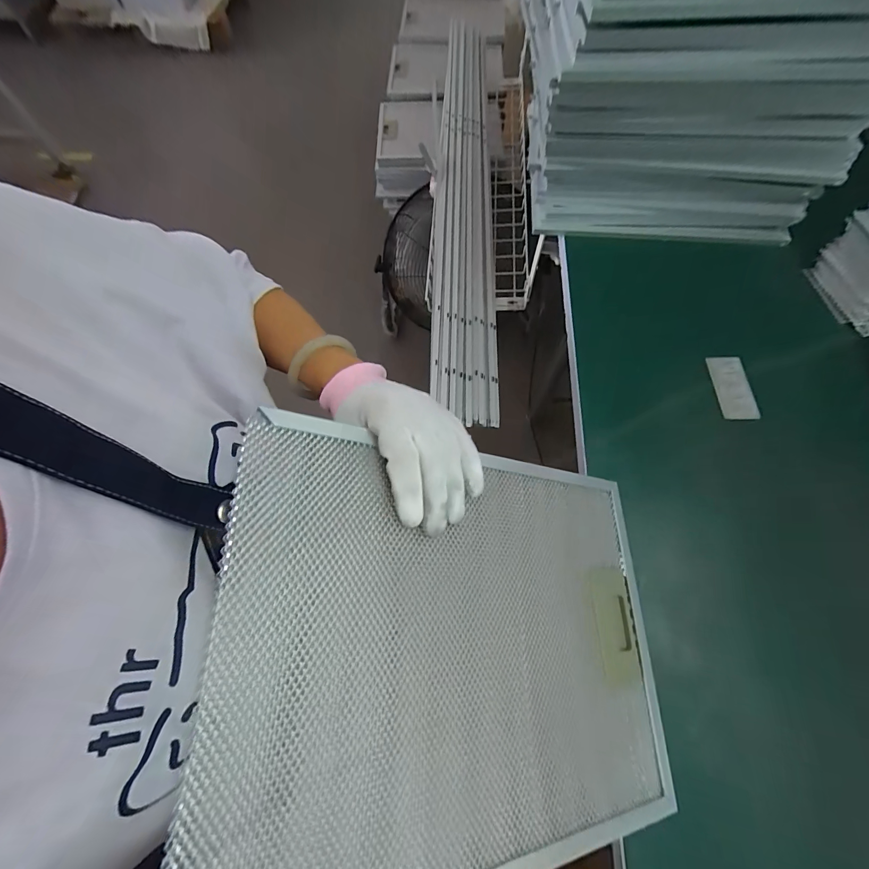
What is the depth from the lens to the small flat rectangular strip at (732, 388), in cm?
44.0
